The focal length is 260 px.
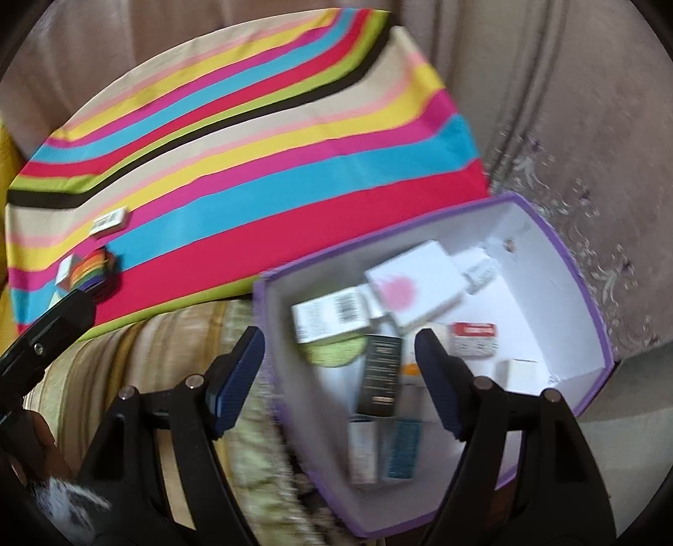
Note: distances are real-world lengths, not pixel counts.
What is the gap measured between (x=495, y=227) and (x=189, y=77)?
69.8 cm

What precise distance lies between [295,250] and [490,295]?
0.860 feet

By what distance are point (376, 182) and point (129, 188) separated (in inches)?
15.37

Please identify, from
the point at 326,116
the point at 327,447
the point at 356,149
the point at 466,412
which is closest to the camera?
the point at 466,412

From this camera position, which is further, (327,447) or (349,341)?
(349,341)

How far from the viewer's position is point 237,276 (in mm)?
218

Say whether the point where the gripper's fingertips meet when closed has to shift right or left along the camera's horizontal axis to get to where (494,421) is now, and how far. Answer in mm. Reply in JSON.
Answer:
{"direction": "right", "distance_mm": 42}

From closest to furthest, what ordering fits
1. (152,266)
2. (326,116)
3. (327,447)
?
(327,447)
(152,266)
(326,116)

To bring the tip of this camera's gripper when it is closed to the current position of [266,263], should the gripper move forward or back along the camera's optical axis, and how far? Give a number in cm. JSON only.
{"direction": "forward", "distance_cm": 9.4}

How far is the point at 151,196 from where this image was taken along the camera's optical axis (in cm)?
29.0

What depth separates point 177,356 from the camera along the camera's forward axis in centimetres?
15.2

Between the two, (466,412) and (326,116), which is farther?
(326,116)

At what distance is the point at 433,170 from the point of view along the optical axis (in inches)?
10.89

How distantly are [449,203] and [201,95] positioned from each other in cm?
55.1

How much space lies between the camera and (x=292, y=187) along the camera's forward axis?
271 millimetres

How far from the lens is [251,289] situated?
22.2 centimetres

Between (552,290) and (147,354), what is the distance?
0.416 m

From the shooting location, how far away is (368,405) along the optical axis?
0.223 m

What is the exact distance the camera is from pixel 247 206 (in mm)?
262

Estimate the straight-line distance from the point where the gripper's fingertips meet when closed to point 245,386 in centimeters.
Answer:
5.8

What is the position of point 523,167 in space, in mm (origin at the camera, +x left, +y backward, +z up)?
(-634, -687, 331)

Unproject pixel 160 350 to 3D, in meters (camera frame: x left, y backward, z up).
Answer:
(0.136, -0.153, -0.066)

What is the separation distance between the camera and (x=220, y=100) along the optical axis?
420mm

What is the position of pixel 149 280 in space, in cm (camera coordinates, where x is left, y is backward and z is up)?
(20.2, -22.2, -1.8)

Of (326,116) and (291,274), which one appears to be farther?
(326,116)

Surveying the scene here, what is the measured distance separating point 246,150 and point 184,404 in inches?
13.10

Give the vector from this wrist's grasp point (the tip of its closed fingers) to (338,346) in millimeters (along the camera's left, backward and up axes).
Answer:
(2, -143, -54)
